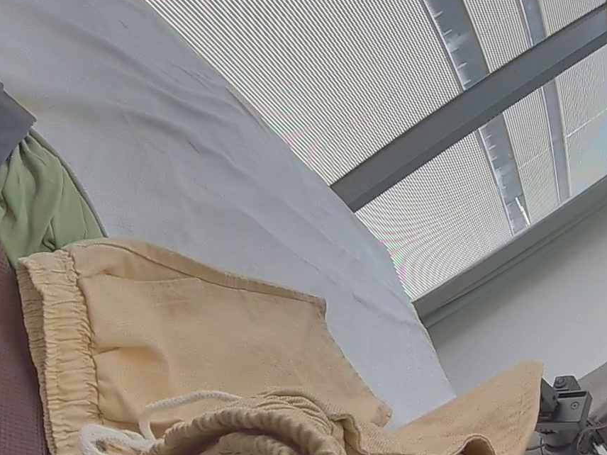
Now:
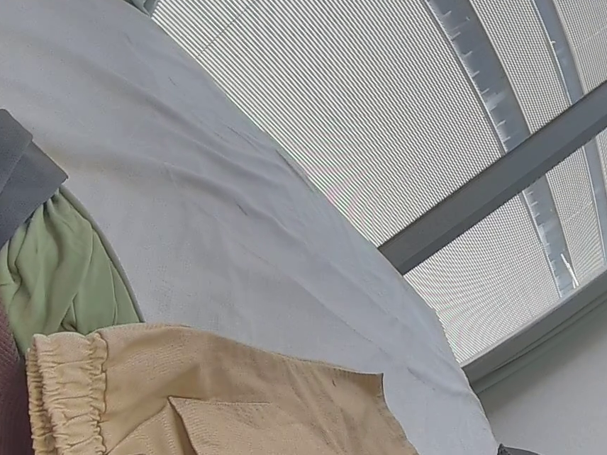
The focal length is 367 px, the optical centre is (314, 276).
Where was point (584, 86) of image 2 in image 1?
[547, 32]
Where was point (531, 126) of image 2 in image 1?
[490, 67]
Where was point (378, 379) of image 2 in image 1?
[321, 303]
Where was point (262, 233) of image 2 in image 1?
[217, 167]
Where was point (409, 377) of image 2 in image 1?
[355, 304]
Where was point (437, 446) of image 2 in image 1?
[385, 367]
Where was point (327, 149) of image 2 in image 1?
[282, 85]
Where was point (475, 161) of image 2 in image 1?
[433, 100]
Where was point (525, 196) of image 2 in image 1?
[482, 138]
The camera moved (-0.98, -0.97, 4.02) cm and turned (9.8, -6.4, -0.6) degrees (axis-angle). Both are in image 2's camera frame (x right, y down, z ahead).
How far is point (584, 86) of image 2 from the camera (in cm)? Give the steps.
In image 1: (547, 32)
Lens distortion: too large to triangulate
Depth ≈ 122.6 cm
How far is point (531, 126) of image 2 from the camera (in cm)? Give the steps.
In image 1: (490, 67)
Lens distortion: too large to triangulate
Depth ≈ 133.0 cm
